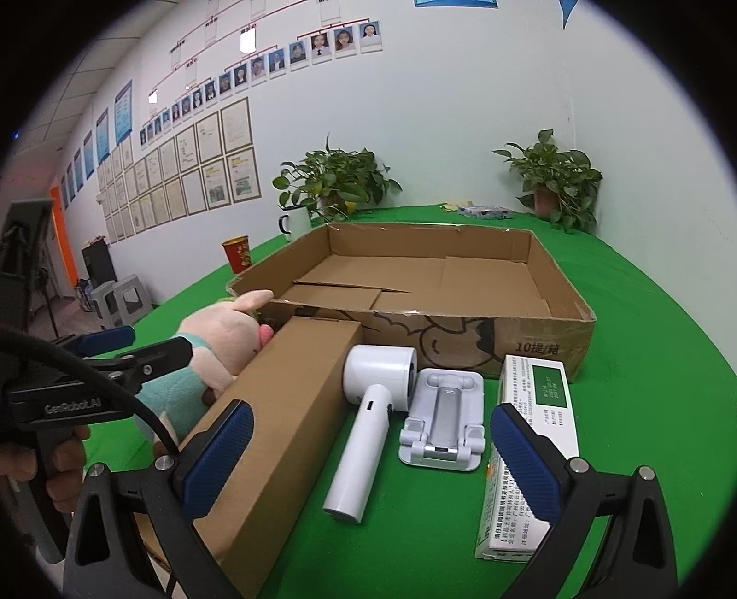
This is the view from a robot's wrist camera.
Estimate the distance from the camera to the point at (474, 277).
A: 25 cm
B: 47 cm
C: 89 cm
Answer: B
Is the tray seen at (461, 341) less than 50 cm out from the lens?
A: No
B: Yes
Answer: B
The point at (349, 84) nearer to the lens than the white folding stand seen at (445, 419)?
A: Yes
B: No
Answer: B
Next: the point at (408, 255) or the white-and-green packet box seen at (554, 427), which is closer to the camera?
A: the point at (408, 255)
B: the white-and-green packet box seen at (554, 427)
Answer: B
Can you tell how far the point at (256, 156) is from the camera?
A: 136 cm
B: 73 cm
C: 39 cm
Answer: A
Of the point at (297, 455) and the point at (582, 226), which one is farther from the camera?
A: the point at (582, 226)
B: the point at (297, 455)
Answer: A
